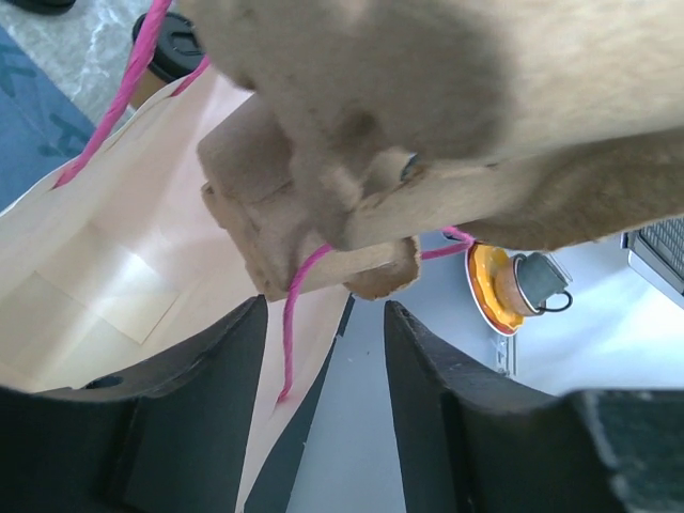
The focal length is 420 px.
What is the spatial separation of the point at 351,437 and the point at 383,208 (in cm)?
49.9

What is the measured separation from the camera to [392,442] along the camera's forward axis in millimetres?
559

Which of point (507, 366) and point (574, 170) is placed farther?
point (507, 366)

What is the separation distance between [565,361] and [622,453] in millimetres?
1274

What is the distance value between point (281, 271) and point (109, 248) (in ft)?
1.086

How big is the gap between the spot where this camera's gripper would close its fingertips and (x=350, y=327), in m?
0.440

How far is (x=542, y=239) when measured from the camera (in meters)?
0.090

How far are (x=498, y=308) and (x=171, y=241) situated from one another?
63.6 centimetres

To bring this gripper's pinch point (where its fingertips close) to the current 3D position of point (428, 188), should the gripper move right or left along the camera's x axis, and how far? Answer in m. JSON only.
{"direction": "right", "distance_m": 0.021}

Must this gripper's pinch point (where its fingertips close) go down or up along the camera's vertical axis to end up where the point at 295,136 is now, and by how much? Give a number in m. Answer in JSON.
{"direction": "up", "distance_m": 0.038}

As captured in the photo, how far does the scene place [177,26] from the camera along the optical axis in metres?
0.424

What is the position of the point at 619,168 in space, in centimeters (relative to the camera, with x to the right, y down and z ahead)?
(4.6, -1.5, 6.8)

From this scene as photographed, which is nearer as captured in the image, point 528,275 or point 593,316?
point 528,275

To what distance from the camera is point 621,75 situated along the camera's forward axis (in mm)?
40

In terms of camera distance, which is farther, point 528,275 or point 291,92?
point 528,275

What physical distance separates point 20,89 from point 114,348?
26.3 cm

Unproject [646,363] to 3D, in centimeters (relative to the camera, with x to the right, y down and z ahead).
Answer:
(77.5, 26.6, 104.9)

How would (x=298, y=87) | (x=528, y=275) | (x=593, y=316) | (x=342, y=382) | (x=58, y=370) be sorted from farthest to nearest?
(x=593, y=316)
(x=528, y=275)
(x=342, y=382)
(x=58, y=370)
(x=298, y=87)

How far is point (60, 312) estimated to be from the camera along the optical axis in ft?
1.165

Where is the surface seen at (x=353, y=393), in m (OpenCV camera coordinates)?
(0.016, 0.175, 0.543)

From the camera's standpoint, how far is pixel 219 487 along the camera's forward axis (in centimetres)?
9.4

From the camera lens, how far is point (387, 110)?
0.159 feet

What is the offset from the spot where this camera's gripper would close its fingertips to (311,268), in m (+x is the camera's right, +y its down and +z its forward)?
(-0.004, -0.014, -0.010)

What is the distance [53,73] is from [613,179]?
0.523 metres

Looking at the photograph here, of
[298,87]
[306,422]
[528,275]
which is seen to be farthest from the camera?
[528,275]

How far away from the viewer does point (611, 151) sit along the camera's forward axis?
66mm

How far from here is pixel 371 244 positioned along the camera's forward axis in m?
0.082
